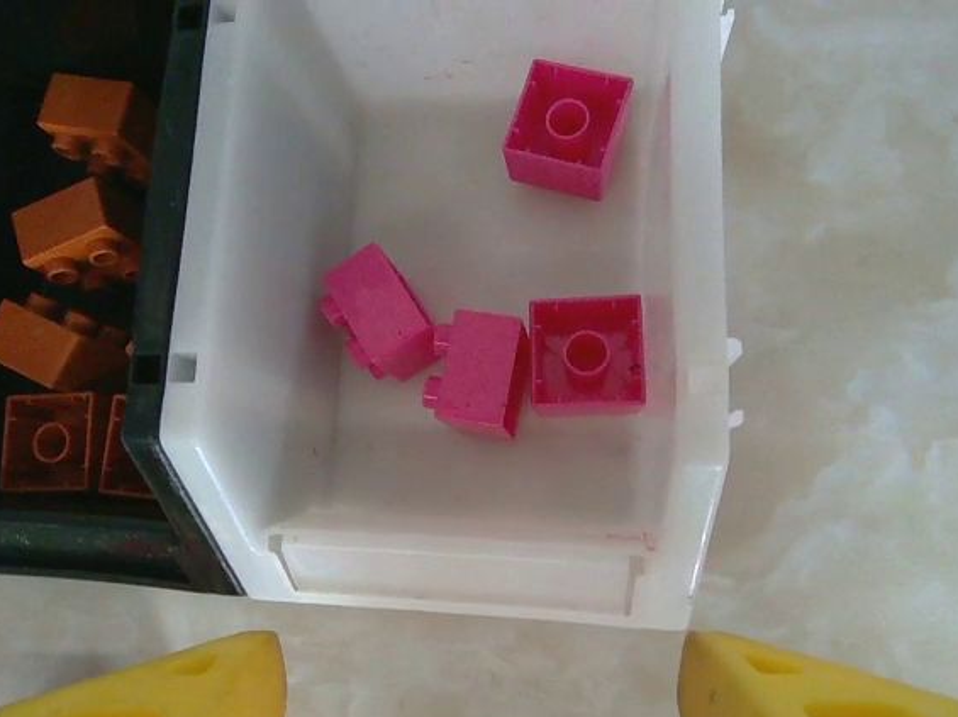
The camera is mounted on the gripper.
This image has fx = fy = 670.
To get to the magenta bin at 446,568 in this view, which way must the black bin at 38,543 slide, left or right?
right

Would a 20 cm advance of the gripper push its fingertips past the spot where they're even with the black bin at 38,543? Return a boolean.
true

